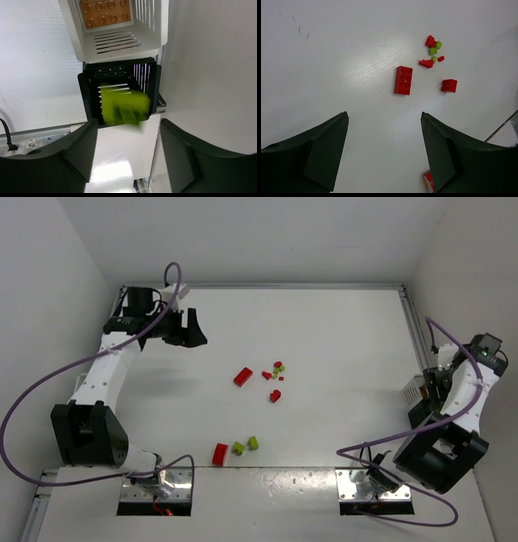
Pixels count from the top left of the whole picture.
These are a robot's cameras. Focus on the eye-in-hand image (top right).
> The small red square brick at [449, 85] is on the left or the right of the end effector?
The small red square brick at [449, 85]? right.
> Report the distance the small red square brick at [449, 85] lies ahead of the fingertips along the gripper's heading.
Something like 192mm.
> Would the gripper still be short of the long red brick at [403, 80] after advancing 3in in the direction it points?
yes
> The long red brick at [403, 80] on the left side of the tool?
no
